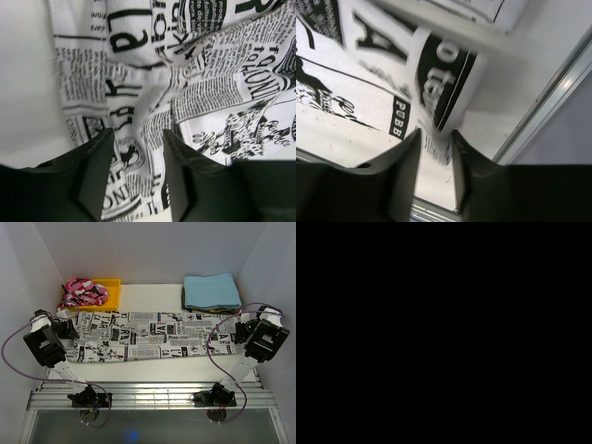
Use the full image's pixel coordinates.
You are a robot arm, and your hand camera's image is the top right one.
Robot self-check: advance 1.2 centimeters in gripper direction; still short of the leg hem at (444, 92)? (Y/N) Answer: Y
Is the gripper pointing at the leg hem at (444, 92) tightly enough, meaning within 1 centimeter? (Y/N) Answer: N
